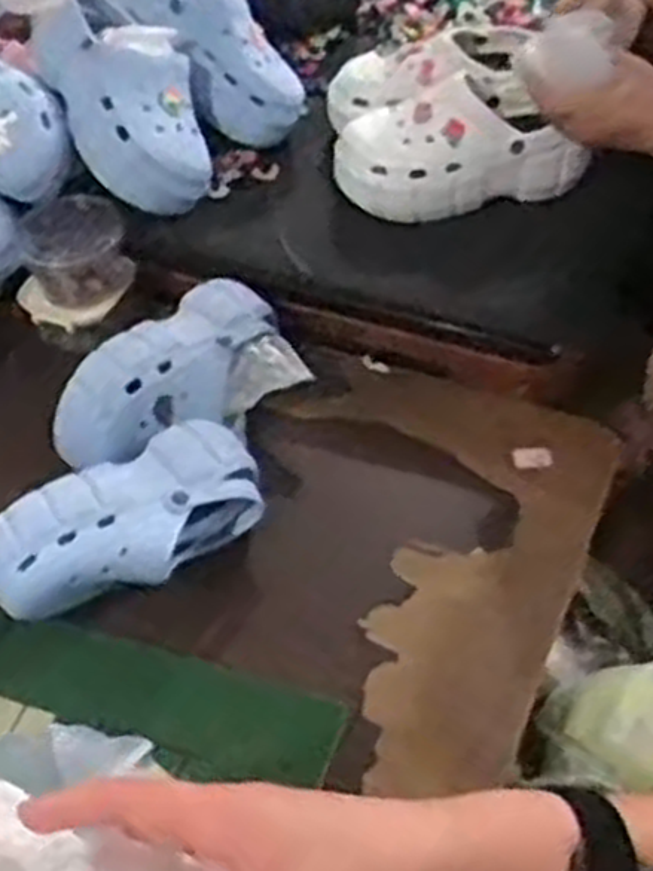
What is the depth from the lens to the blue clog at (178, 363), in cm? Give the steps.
Edge pixels: (52, 446), (274, 313)
Real span parallel to the image plane ≈ 26.3 cm
Span in the image = √((274 - 52)² + (446 - 313)²) = 259 px
Focal length ≈ 1140 px
Depth = focal length × real span / span in the image = 1140 × 26.3 / 259 = 115.8 cm
